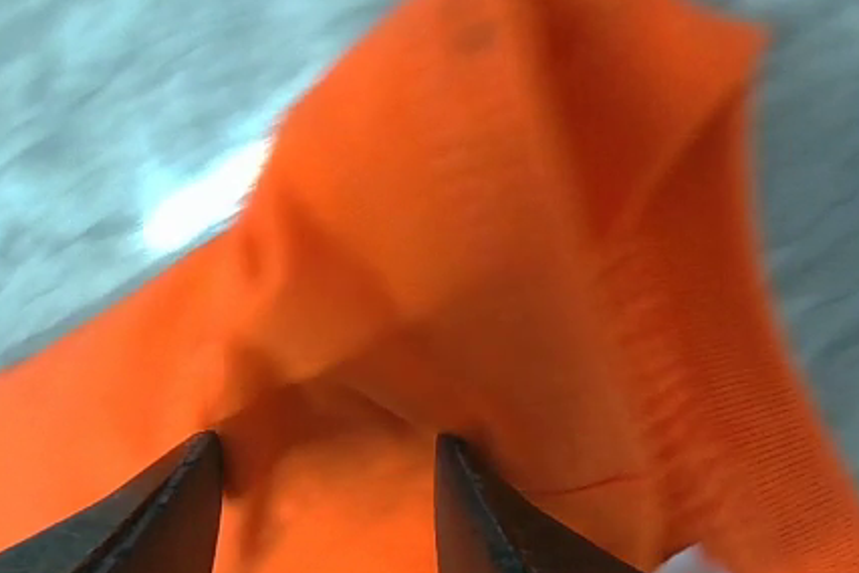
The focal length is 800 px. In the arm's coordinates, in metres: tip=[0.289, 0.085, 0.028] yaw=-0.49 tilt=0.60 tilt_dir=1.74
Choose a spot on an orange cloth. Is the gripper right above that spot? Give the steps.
Orange cloth: at (491, 245)
Where the gripper would land: (328, 451)
Offset right in the picture ≈ 0.031 m
Offset up in the picture ≈ 0.046 m
Picture right, in the arm's axes = (cos(yaw), sin(yaw)) = (cos(-0.49), sin(-0.49)) = (0.882, -0.471)
Picture up, in the arm's axes = (-sin(yaw), cos(yaw)) = (0.471, 0.882)
Move = offset right × picture right + offset up × picture up = 0.031 × (0.882, -0.471) + 0.046 × (0.471, 0.882) = (0.049, 0.026) m
Goal = tip + move = (0.289, 0.085) + (0.049, 0.026) = (0.338, 0.111) m
Length of the move = √(0.049² + 0.026²) = 0.055 m
Lined up (within 0.02 m)? 0.055 ≥ 0.02, so no
